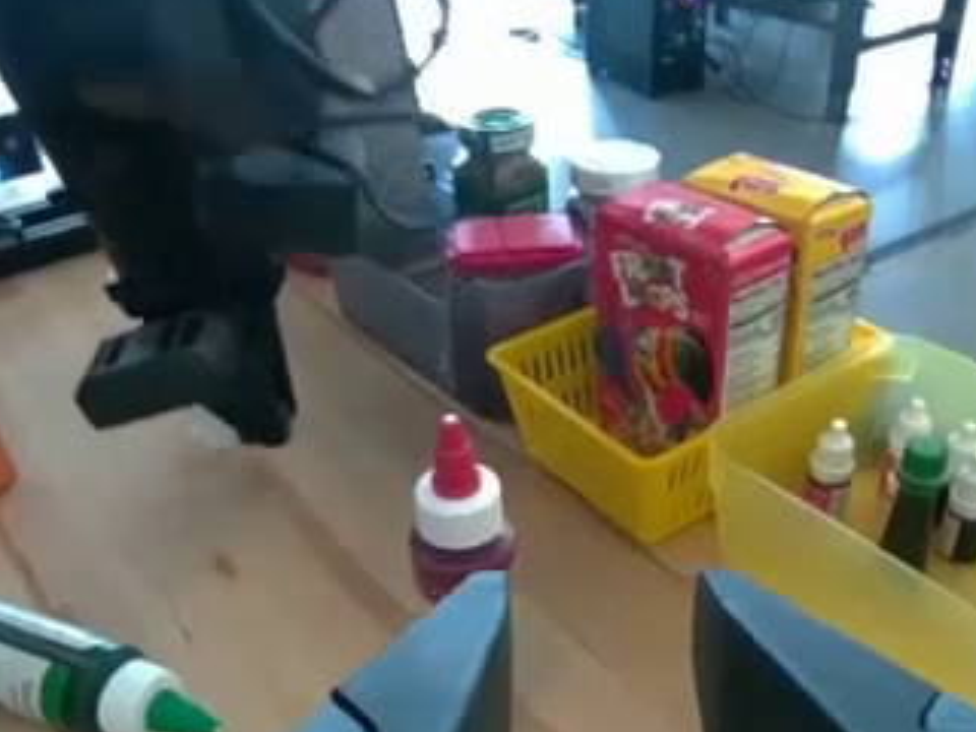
Question: To centre the green cap at <178, 718> in a zoomed-in view, which direction should the image itself be dragged, right or left?
Answer: Right.

Question: Suppose the image is mirrored across its horizontal midline. Is the green cap at <178, 718> then right or left of centre?
Answer: Left.

Question: Which way should the gripper move sideways to bump into the small bottle at <68, 678>, left or right, from the camera's view?
Answer: Left.

